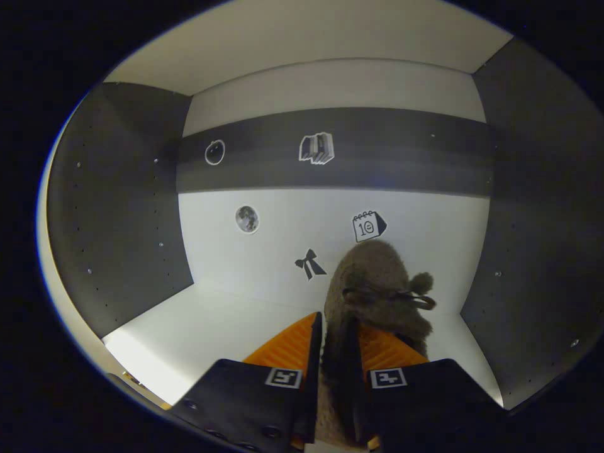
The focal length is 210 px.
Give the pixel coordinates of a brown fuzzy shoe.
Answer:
(382, 296)

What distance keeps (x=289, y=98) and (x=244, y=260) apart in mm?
274

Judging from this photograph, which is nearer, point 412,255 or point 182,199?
point 412,255

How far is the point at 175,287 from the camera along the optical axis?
314 mm

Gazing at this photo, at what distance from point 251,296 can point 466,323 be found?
1.117ft

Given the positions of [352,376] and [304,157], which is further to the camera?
[304,157]

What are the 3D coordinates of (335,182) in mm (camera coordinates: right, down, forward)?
(39, -59, 232)

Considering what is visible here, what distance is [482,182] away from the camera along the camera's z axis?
16.9cm

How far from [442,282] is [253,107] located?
38.8 centimetres

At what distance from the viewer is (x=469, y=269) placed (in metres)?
0.196

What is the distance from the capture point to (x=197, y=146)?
11.24 inches

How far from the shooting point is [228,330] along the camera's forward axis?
0.745 feet

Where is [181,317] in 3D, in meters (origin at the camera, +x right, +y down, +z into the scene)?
(-0.195, 0.154, 0.243)

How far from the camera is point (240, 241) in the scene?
29.3cm

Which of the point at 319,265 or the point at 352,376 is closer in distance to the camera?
the point at 352,376

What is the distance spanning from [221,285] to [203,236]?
4.05 inches

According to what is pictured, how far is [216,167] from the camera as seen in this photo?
28.1 centimetres

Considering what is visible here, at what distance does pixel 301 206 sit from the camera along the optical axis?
25.1cm
